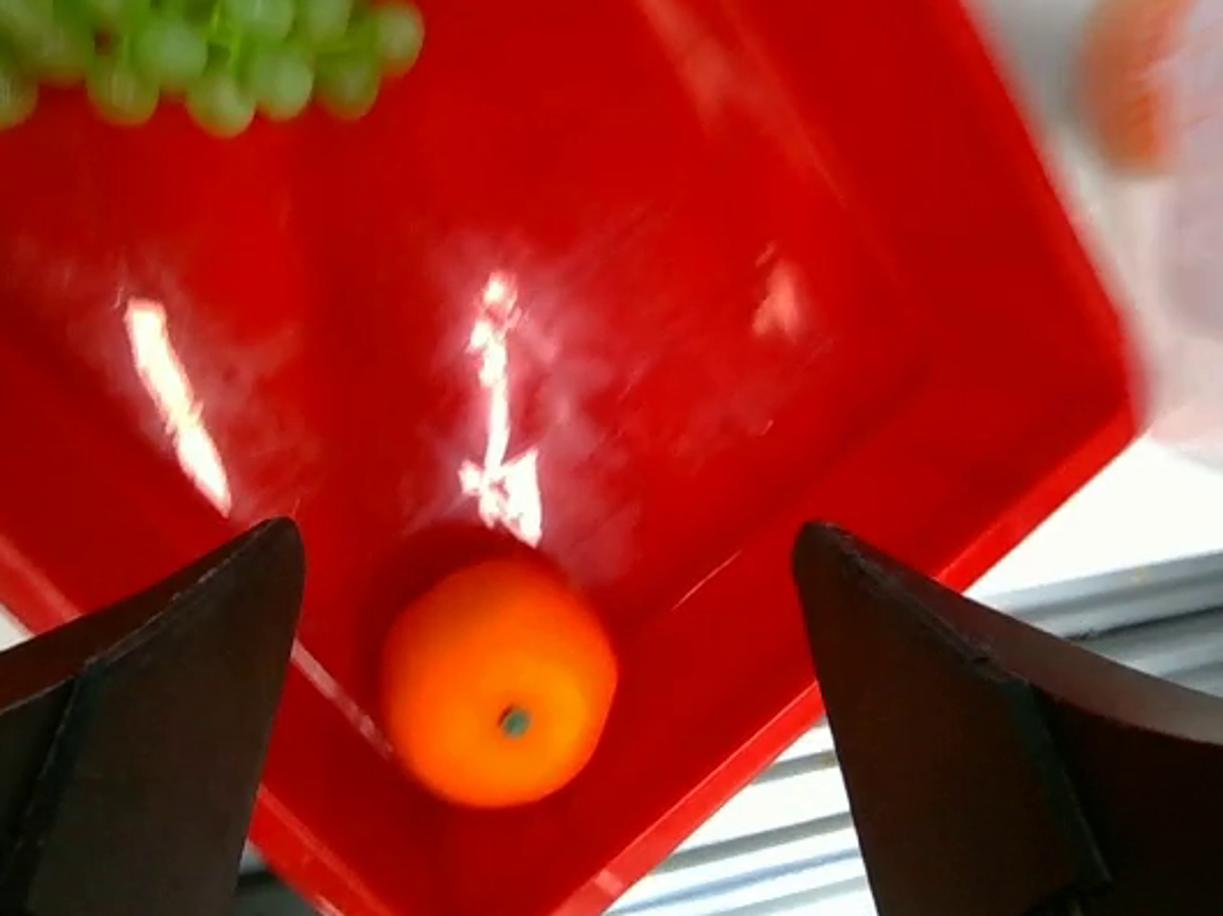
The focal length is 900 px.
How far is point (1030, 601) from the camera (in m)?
0.382
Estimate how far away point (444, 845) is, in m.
0.288
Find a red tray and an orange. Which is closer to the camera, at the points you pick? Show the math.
Red tray: at (693, 259), depth: about 31.3 cm
Orange: at (499, 679), depth: about 25.9 cm
Compare the depths: 25.9 < 31.3
Closer to the camera: orange
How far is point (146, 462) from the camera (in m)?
0.276
